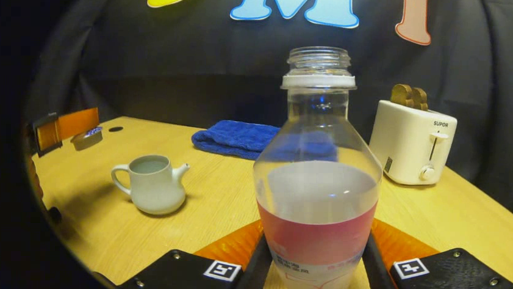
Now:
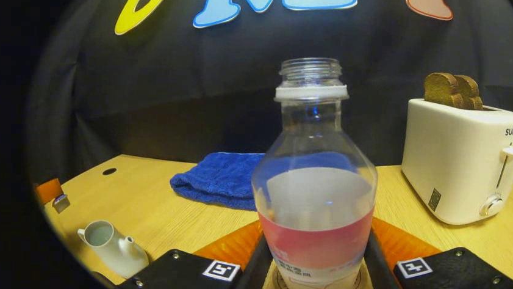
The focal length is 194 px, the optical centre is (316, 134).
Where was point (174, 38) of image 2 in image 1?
[208, 22]
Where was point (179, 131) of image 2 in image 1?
[196, 100]
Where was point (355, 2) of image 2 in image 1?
[357, 24]
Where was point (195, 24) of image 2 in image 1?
[232, 15]
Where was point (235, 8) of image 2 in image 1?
[267, 10]
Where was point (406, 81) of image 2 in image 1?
[380, 87]
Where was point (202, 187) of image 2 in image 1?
[224, 141]
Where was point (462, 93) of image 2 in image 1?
[414, 99]
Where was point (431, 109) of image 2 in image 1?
[392, 107]
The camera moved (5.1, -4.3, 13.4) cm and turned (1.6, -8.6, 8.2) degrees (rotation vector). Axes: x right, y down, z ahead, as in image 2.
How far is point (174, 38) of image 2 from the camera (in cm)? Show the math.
Match in image 1: (208, 22)
Lens distortion: too large to triangulate
Estimated depth ≈ 31.3 cm
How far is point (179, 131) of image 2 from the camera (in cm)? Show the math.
Match in image 1: (196, 100)
Lens distortion: too large to triangulate
Estimated depth ≈ 38.7 cm
